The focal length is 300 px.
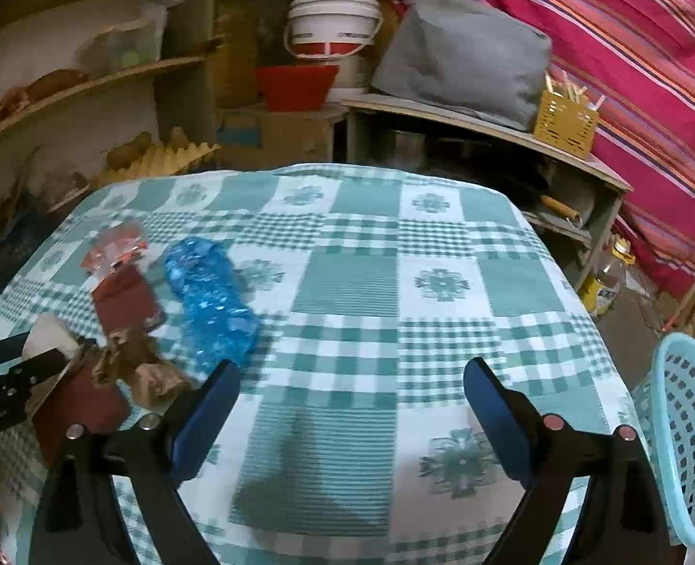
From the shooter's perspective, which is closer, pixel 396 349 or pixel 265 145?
pixel 396 349

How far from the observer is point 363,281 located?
250mm

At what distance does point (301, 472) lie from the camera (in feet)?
0.439

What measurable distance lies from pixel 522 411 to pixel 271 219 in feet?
0.988

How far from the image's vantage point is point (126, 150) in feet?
1.895

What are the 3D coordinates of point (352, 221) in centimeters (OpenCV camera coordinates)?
(0.6, -6.6, 32.1)

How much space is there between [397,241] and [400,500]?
0.234 meters

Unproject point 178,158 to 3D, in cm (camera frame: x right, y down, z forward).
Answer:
(-43.0, -31.2, 62.7)

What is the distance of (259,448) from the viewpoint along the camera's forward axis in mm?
142

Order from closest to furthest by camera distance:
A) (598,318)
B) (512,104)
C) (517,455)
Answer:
1. (517,455)
2. (512,104)
3. (598,318)

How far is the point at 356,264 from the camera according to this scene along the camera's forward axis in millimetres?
266

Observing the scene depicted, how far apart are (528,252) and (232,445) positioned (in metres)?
0.326

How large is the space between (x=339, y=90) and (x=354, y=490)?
954 mm

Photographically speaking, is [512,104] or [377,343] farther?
[512,104]

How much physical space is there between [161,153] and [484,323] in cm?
86.5

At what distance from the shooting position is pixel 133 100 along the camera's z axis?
0.588 meters

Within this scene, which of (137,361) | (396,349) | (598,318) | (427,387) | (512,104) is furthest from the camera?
(598,318)

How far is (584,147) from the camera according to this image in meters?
0.488

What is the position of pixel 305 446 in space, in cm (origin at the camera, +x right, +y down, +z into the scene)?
(-2.3, 9.0, 14.5)

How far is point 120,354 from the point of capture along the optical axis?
0.418 feet

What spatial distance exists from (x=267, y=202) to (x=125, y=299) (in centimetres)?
20.4

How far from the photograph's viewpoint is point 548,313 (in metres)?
0.221

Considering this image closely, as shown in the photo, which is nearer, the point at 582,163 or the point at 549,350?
the point at 549,350
